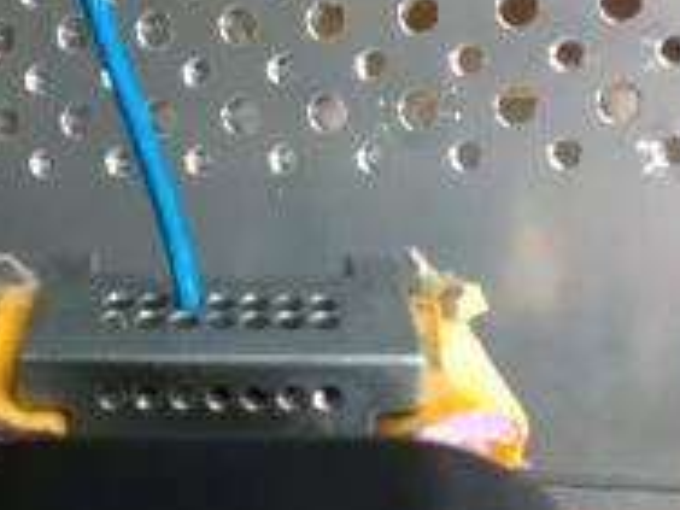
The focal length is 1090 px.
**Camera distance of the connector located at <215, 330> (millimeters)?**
115 millimeters.

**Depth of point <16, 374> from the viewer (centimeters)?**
11.3 centimeters.

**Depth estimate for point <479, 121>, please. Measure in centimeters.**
25.8 centimeters.

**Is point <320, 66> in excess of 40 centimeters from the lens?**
No.

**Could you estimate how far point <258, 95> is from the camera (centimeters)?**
26.5 centimeters.

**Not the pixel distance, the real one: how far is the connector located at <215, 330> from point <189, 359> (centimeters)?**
0.6 centimeters.

